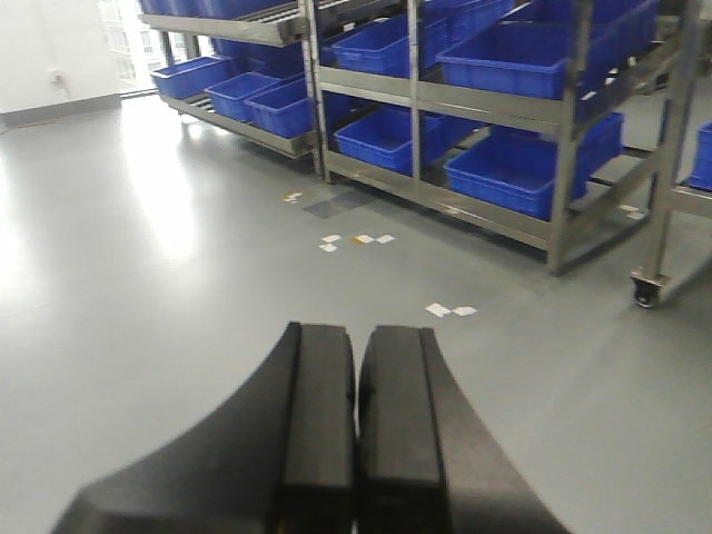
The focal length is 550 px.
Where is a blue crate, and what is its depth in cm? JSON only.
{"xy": [181, 80], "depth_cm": 367.3}
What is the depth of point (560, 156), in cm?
169.2
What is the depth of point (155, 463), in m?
0.075
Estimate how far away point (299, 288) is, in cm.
184.6
